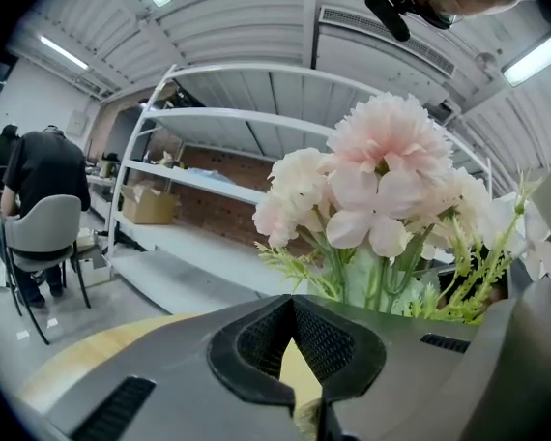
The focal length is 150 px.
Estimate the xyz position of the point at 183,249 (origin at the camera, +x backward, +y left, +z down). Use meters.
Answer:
(-0.804, 0.559, 0.169)

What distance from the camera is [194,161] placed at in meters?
1.46

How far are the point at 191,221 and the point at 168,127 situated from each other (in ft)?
3.11

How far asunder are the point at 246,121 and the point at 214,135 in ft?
1.56

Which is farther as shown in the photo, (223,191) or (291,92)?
(291,92)

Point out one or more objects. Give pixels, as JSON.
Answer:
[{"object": "flowers", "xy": [391, 180]}]

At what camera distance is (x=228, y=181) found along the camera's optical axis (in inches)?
35.42

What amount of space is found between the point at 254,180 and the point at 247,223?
41.9 centimetres

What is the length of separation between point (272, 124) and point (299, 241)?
96.4 centimetres

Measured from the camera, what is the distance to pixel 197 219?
144.3 centimetres

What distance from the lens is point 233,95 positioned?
107.4 centimetres

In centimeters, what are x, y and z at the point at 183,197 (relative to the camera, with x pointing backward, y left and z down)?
(-146.5, 101.0, -25.0)

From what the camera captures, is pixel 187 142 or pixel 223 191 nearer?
pixel 223 191

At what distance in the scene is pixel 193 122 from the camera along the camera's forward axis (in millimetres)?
906

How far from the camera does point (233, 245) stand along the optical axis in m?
1.24

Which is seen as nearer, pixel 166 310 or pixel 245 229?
pixel 166 310

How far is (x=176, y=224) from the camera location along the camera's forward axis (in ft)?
4.06

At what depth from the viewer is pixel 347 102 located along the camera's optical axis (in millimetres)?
800
